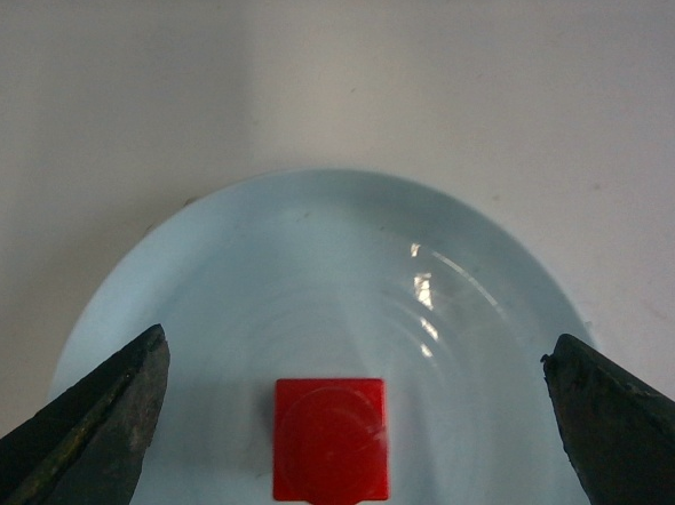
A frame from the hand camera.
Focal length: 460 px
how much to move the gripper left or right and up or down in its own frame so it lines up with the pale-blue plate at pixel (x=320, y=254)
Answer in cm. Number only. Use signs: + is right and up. (-0.9, -2.4)
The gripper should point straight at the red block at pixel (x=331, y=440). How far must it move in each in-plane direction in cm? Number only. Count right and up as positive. (-0.6, -2.4)
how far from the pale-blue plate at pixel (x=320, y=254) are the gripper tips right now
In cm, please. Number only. 8.0
